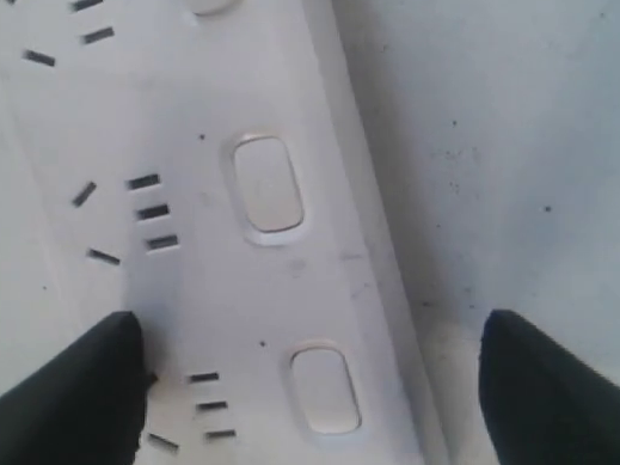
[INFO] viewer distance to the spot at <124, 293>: 0.12 m.
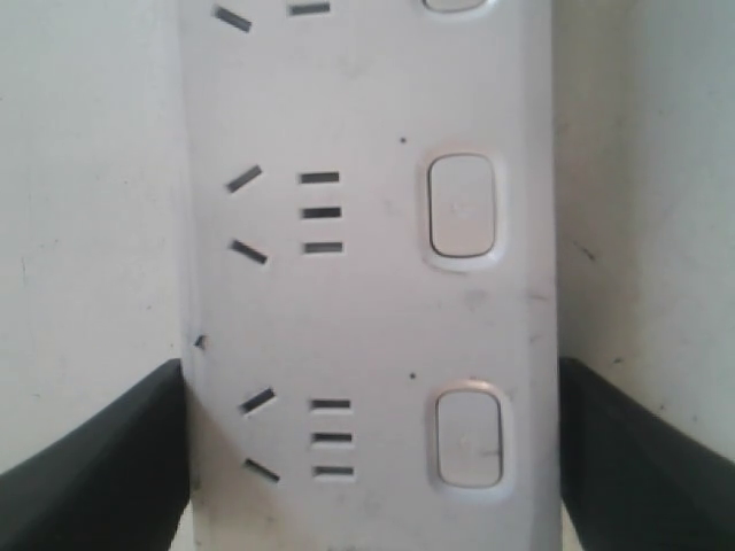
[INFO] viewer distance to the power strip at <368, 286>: 0.09 m.
